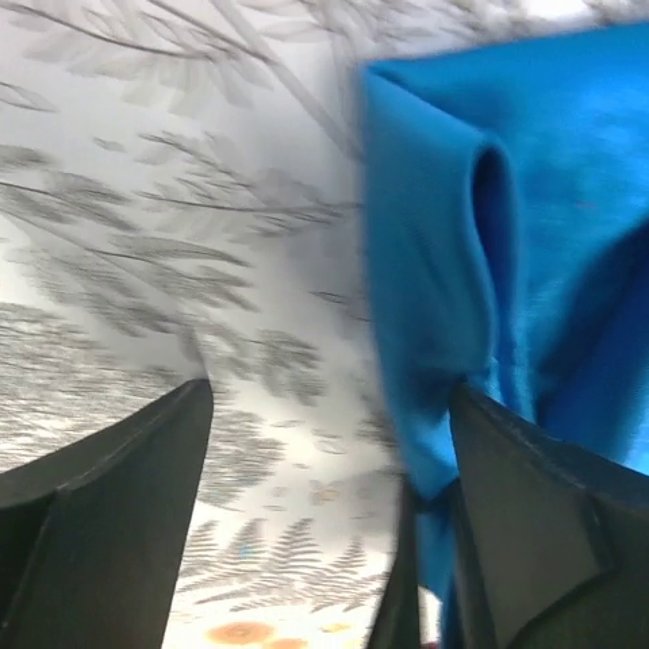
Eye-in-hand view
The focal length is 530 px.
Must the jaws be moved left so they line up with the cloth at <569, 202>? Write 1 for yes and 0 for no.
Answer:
0
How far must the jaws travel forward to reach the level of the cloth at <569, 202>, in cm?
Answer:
1.6 centimeters
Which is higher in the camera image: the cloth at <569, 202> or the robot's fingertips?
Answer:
the cloth at <569, 202>
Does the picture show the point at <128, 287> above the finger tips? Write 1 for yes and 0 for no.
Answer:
1
